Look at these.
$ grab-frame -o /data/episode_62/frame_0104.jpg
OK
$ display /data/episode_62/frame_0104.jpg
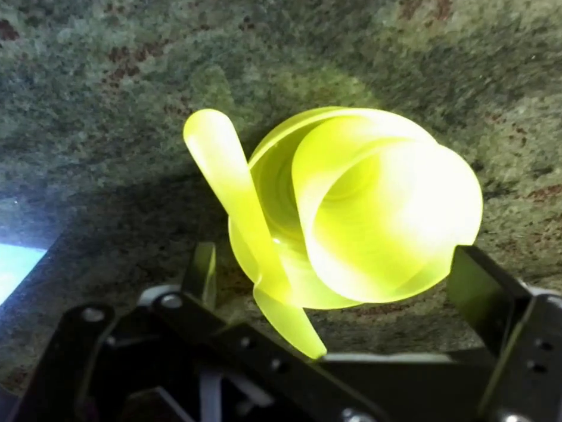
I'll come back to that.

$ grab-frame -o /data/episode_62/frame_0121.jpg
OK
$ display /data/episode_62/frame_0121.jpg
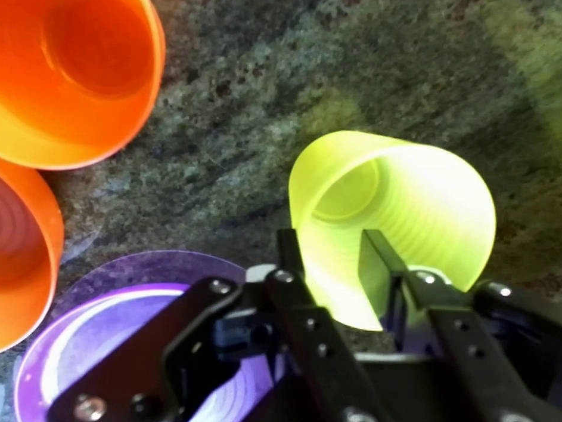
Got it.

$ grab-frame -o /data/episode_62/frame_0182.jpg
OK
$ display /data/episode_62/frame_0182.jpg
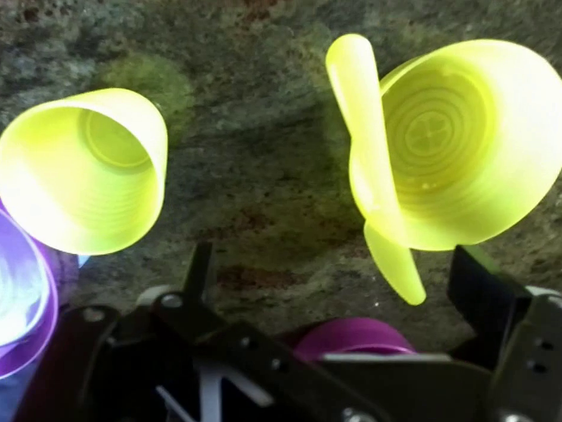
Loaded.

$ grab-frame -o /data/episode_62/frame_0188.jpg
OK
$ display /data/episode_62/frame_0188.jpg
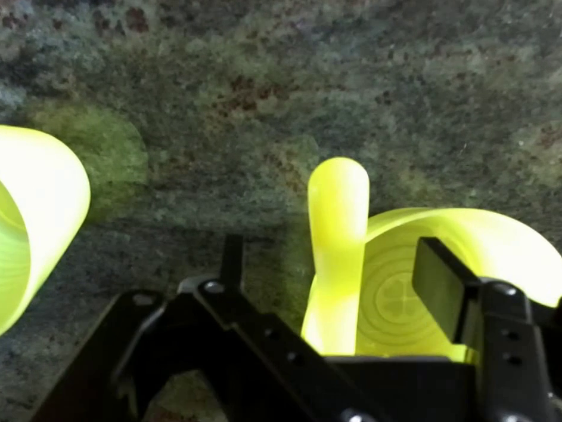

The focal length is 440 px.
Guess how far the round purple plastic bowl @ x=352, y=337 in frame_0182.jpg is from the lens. 32.1 cm
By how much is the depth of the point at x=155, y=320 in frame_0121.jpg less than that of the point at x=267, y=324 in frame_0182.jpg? 24.8 cm
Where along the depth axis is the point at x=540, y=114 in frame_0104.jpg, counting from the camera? 27.5 cm
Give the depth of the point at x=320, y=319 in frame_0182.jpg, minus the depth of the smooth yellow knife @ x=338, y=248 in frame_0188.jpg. 18.8 cm
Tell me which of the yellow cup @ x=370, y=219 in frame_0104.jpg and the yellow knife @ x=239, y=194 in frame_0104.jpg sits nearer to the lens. the yellow knife
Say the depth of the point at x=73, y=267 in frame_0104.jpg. 27.7 cm
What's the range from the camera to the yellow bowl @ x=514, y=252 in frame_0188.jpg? 18.1 cm
